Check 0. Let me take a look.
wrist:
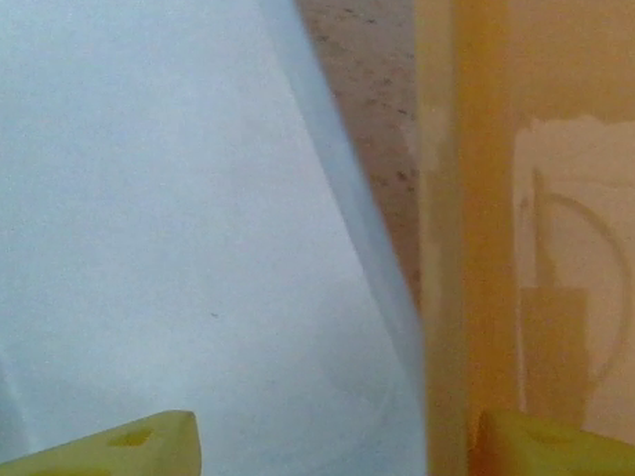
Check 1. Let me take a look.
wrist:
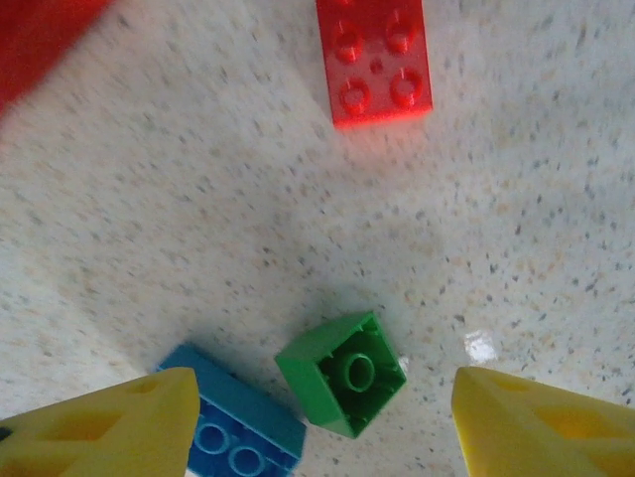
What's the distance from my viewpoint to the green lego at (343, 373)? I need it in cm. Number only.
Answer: 13.5
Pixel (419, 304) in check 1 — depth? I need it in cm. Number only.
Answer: 15.2
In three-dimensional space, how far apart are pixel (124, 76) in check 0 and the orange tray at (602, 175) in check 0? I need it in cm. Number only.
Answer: 13.8
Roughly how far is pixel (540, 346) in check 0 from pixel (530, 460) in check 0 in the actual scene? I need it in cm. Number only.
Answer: 6.2
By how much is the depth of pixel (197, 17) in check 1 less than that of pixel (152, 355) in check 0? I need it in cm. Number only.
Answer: 3.0
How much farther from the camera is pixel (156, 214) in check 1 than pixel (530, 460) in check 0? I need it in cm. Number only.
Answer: 8.4
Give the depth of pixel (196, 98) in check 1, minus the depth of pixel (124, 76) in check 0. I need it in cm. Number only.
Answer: -2.2
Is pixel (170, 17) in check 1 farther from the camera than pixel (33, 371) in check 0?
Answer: no
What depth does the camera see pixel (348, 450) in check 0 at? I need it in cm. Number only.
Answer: 15.4
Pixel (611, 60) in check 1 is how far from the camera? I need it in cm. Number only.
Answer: 13.1
